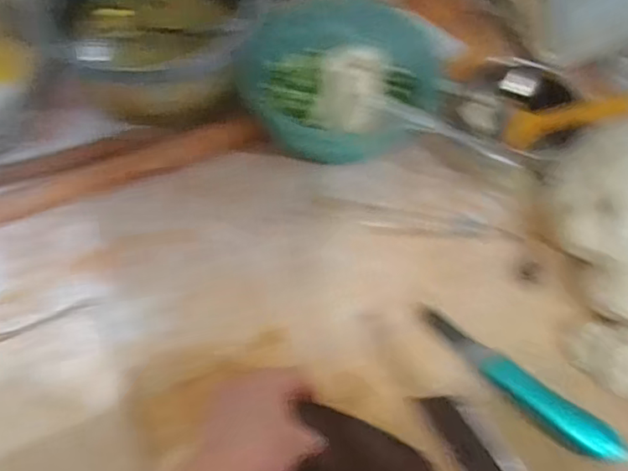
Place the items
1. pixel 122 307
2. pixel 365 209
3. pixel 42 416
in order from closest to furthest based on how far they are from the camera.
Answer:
pixel 42 416 → pixel 122 307 → pixel 365 209

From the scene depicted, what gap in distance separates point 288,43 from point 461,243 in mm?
313

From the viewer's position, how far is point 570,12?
0.652 metres

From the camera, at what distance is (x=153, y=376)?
0.536m

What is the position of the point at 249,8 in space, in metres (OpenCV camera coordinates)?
(-0.072, -0.252, 0.625)

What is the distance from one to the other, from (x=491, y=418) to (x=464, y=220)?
20.5 cm

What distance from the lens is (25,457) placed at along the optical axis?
49.6 cm

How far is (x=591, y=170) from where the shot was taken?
0.599 meters

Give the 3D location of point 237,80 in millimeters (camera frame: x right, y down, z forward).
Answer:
(-87, -177, 651)

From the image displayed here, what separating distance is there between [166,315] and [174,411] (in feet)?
0.298

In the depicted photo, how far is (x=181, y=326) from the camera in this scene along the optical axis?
1.843 ft

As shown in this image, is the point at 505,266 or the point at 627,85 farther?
the point at 627,85

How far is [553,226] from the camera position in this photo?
603mm

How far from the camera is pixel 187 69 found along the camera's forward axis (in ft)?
2.144

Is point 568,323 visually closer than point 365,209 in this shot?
Yes

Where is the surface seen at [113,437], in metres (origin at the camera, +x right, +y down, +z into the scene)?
(-0.172, 0.173, 0.511)

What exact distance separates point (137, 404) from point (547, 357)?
386 millimetres

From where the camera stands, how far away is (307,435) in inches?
17.52

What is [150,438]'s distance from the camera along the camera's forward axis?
513 mm

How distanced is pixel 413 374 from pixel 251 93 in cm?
35.4

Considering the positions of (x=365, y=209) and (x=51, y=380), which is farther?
(x=365, y=209)

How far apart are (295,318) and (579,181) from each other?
326 mm

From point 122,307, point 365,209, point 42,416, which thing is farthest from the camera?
point 365,209
